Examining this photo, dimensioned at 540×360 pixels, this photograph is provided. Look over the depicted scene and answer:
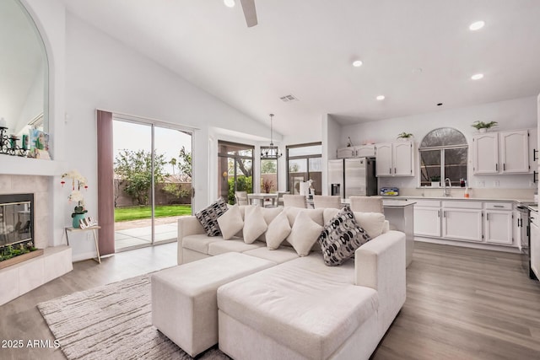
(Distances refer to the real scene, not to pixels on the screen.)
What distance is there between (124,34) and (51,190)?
279 cm

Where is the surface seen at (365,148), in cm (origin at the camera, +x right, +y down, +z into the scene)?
(222, -72, 614)

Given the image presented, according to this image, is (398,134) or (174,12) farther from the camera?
(398,134)

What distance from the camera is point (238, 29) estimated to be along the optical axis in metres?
3.94

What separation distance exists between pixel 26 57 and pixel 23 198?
1.91m

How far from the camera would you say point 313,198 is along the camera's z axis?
4.13 m

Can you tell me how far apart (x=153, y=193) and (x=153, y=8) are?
10.3ft

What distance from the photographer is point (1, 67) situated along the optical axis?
10.7 feet

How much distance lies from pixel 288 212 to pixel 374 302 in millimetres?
1470

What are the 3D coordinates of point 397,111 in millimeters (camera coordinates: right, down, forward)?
(2787, -1490, 5770)

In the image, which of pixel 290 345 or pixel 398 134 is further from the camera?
pixel 398 134

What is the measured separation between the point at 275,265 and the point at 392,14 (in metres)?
3.26

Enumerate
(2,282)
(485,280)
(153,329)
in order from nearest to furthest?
(153,329), (2,282), (485,280)

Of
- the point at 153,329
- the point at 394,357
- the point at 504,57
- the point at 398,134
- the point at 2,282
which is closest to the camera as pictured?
the point at 394,357

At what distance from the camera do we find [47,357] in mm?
1812

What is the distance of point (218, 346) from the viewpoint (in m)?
1.89

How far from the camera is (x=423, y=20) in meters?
3.23

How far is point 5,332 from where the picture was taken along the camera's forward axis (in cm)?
212

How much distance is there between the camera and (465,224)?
4.77 metres

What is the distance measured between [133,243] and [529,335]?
5443 mm

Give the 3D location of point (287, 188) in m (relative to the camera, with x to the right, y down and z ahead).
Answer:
(0.56, 0.28, 8.64)

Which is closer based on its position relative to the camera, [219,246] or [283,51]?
[219,246]

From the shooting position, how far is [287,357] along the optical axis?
1.37 metres
